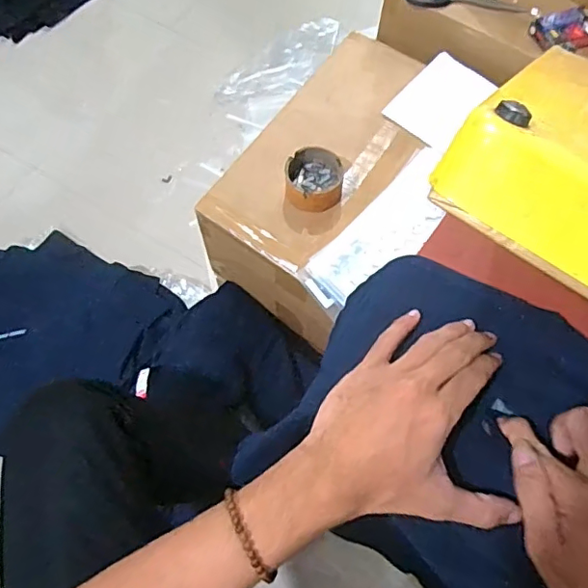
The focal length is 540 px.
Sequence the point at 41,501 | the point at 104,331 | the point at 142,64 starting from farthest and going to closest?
the point at 142,64
the point at 104,331
the point at 41,501

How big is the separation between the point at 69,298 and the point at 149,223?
0.27 meters

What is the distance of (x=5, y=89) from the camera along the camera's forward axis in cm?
144.0

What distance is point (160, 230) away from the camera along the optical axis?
4.492ft

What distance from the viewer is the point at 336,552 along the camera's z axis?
1.09m

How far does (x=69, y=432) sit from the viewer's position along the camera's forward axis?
593mm

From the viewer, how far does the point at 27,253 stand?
1283 millimetres

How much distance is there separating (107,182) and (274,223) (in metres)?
0.79

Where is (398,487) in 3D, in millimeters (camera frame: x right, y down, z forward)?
(70, 127, 374)

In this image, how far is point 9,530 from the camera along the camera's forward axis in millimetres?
560

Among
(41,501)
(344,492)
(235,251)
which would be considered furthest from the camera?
(235,251)

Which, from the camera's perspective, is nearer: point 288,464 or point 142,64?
point 288,464

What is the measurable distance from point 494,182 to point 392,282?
0.985 feet

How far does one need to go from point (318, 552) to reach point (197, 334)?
50.7 cm

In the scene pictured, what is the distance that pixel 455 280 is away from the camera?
0.47 meters

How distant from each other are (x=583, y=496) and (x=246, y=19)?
1.71 m

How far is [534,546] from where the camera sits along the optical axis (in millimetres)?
369

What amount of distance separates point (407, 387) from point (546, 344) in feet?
0.46

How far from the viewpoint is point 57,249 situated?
4.224ft

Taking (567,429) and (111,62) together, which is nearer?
(567,429)

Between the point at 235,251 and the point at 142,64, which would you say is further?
the point at 142,64

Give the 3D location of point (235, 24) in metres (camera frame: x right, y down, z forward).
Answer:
(-0.192, -0.887, 1.682)

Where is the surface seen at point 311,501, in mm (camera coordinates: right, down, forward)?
(11, 134, 366)
